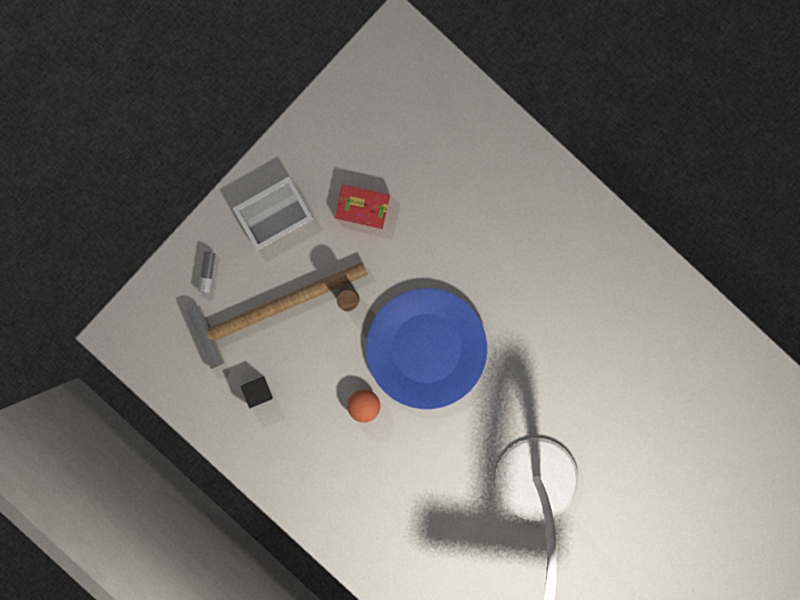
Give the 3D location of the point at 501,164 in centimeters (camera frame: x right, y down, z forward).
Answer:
(17.7, -23.7, 305.2)

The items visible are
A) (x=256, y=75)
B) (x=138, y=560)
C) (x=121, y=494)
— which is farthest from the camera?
(x=256, y=75)

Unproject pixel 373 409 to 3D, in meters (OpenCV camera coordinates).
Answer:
(-0.046, 0.189, 3.015)

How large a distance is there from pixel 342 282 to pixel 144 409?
0.920 metres

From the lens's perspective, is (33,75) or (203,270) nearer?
(203,270)

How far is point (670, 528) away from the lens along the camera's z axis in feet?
10.079

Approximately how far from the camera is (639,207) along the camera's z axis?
12.372 feet

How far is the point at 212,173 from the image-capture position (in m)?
3.773

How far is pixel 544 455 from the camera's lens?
3.051 meters

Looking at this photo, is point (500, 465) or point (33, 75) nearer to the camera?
point (500, 465)

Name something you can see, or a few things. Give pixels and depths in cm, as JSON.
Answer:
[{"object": "ball", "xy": [363, 406], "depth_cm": 300.9}, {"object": "block", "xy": [256, 392], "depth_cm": 302.6}]

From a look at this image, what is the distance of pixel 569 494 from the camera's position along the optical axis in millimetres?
3053

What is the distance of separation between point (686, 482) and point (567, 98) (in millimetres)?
1036

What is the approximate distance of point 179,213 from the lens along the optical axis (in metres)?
3.776

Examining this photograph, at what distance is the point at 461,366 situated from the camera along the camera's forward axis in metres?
3.057

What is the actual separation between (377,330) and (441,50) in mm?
501

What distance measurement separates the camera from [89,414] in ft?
11.709

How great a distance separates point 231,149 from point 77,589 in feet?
3.328
